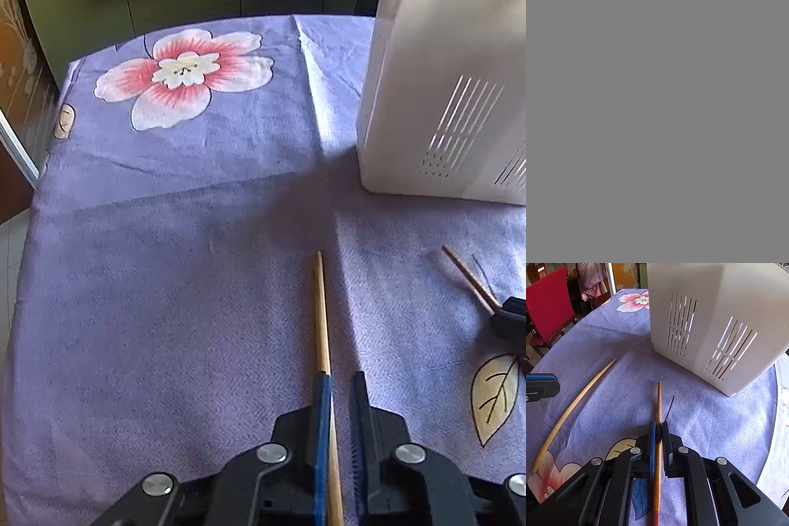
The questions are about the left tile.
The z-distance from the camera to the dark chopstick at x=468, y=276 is 0.18 m.
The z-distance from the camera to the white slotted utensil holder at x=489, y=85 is 0.13 m.
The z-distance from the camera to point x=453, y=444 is 0.14 m.
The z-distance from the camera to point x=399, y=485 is 0.06 m.
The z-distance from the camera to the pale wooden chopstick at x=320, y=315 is 0.18 m.
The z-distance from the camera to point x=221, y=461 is 0.15 m.
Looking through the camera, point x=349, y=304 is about 0.18 m away.
